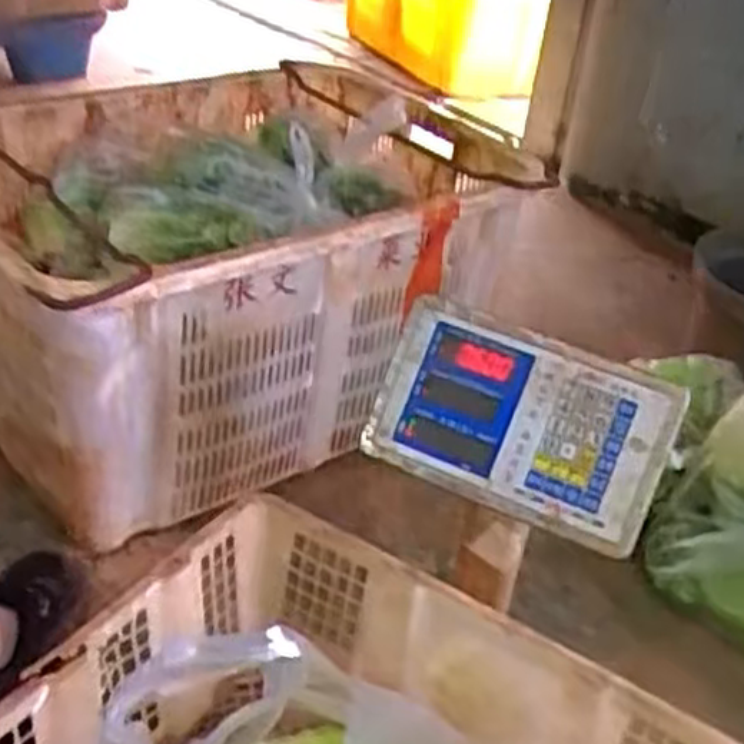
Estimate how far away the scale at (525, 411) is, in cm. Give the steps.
Edge pixels: (386, 372), (661, 479)
Real span ≈ 25.1 cm
Span in pixels = √((661 − 386)² + (479 − 372)²) = 295 px
Focal length ≈ 1030 px
Distance from the camera = focal length × real span / span in pixels = 1030 × 25.1 / 295 = 87.6 cm
